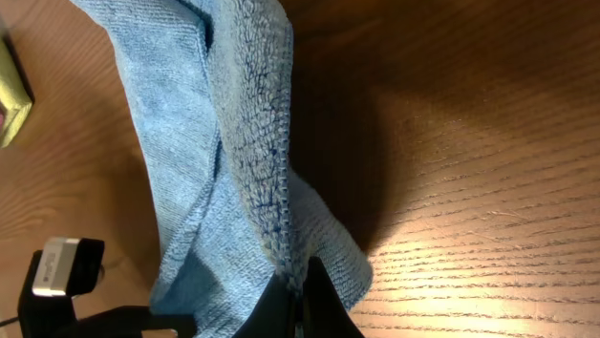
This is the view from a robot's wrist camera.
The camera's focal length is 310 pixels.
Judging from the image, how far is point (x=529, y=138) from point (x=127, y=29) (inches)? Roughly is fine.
9 inches

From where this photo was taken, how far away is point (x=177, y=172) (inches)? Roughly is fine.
9 inches

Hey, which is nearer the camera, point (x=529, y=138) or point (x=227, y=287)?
point (x=529, y=138)

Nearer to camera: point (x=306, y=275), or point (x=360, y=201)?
point (x=306, y=275)

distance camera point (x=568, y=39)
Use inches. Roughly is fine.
5 inches

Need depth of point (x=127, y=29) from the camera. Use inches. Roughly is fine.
8 inches

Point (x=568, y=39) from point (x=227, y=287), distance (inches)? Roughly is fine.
9 inches

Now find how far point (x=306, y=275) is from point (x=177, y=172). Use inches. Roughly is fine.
7 inches

